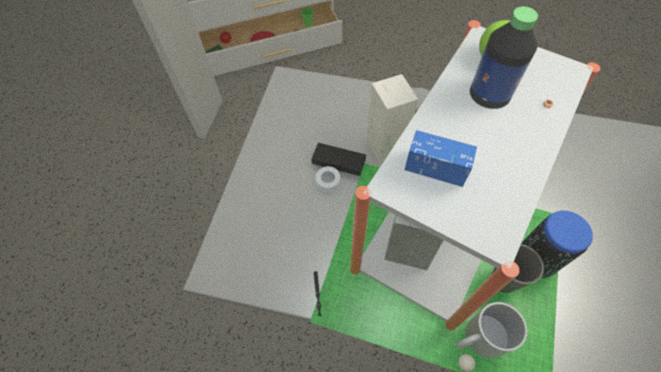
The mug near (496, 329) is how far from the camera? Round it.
0.77 m.
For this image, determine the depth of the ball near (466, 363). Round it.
0.72 m.
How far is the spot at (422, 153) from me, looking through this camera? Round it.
0.54 m.
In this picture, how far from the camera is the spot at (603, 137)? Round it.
0.99 m.
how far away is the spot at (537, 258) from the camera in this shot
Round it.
0.75 m.
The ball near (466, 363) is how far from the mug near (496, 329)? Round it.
0.10 m.
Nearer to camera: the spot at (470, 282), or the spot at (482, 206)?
The spot at (482, 206).
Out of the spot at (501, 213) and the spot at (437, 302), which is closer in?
The spot at (501, 213).
